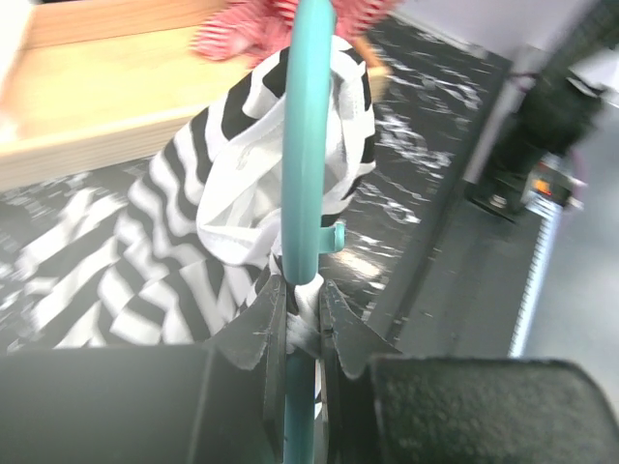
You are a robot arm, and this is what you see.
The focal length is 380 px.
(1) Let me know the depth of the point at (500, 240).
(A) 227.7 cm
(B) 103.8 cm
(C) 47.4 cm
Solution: C
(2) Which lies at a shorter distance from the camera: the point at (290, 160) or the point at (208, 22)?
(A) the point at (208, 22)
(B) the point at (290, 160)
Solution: B
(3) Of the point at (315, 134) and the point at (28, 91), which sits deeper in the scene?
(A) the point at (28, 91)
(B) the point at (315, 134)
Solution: A
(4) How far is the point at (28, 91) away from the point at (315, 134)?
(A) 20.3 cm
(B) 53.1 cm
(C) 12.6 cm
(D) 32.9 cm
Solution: B
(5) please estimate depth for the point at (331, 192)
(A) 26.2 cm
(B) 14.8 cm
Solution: B
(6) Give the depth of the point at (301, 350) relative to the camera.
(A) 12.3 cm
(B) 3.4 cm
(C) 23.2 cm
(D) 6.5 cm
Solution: A
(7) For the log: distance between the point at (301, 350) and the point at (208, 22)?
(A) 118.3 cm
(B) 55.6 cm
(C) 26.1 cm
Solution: B
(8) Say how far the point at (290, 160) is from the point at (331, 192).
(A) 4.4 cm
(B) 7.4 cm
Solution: A
